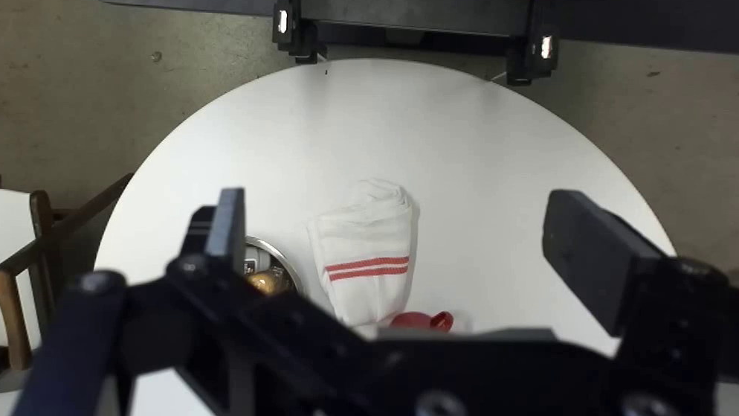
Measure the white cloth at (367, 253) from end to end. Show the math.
Real size ≈ 16.3 cm
Edge pixels: (352, 189), (383, 318)
Size in the image = sqrt((383 - 352)^2 + (318 - 189)^2) = 133 px
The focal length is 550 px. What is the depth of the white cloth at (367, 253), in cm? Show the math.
Distance = focal length * real size / size in the image = 550 * 16.3 / 133 = 67.4 cm
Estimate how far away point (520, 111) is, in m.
0.64
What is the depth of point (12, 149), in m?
1.80
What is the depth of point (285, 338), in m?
0.09
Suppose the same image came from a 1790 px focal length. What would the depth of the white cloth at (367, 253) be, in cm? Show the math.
Distance = focal length * real size / size in the image = 1790 * 16.3 / 133 = 219.4 cm
